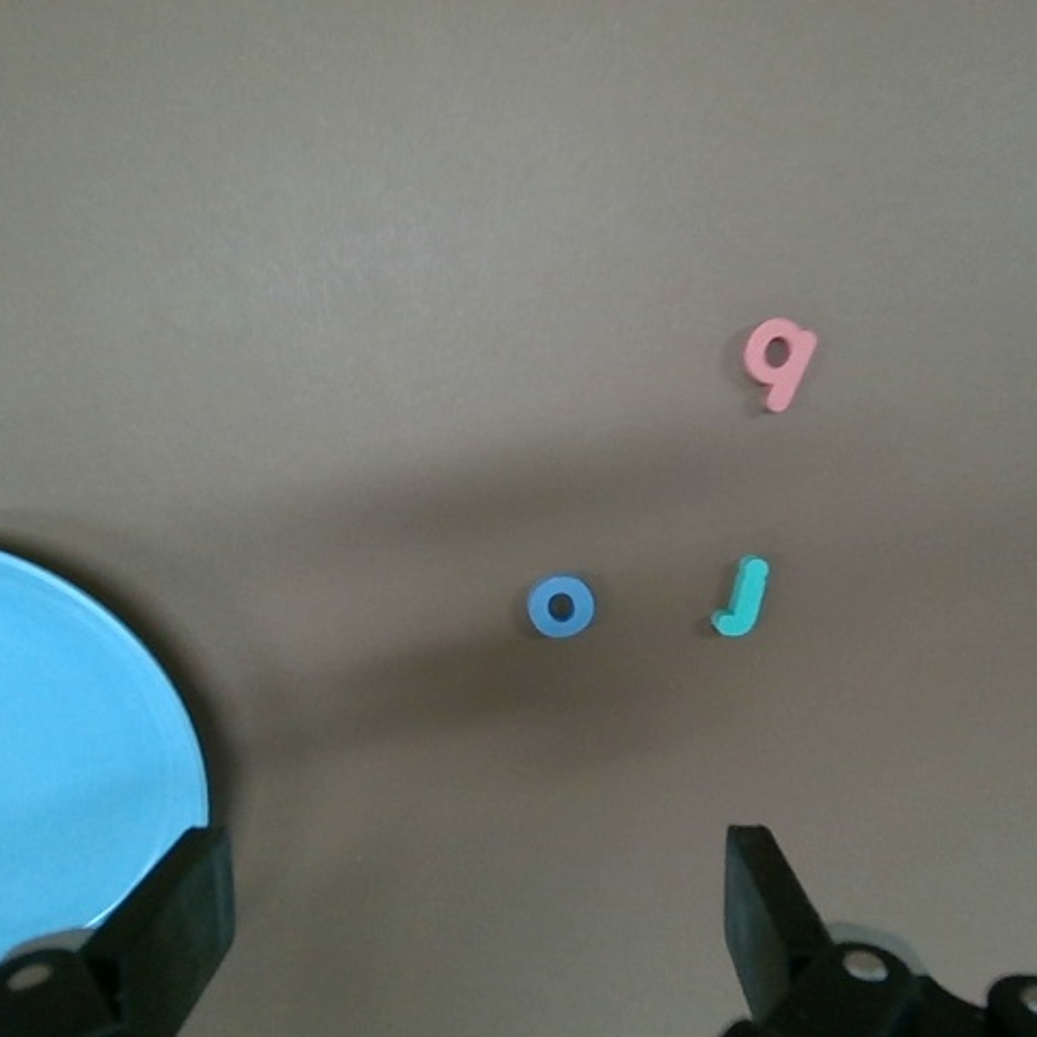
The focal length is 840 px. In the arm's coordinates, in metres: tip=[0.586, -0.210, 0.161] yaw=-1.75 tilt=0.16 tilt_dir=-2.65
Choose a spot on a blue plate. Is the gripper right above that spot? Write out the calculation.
Blue plate: pixel (20, 768)
Where the gripper would land: (464, 601)
Gap right in the image ≈ -0.166 m
Gap up in the image ≈ -0.052 m
Image right, in the arm's axes = (cos(yaw), sin(yaw)) = (cos(-1.75), sin(-1.75)) = (-0.178, -0.984)
Image up, in the arm's axes = (-sin(yaw), cos(yaw)) = (0.984, -0.178)
Move = gap right × image right + gap up × image up = -0.166 × (-0.178, -0.984) + (-0.052) × (0.984, -0.178) = (-0.022, 0.173) m
New position = tip + move = (0.586, -0.210) + (-0.022, 0.173) = (0.564, -0.037) m
Length of the move = √((-0.022)² + 0.173²) = 0.174 m
Lined up (within 0.02 m)? 0.174 ≥ 0.02, so no
